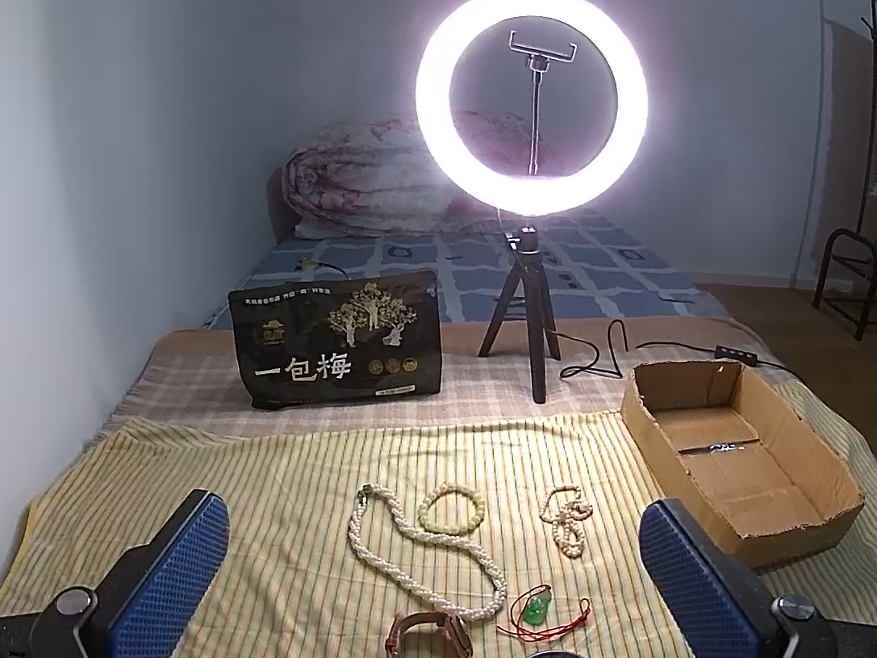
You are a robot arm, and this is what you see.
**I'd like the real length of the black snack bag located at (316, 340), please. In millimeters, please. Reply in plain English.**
End to end, the black snack bag located at (316, 340) spans about 231 mm.

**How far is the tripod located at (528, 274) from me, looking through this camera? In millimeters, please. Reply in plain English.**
The z-distance from the camera to the tripod located at (528, 274) is 564 mm.

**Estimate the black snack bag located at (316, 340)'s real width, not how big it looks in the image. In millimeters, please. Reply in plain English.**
The true width of the black snack bag located at (316, 340) is 139 mm.

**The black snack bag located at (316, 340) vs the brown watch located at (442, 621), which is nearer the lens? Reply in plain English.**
Of the black snack bag located at (316, 340) and the brown watch located at (442, 621), the one in front from the camera's view is the brown watch.

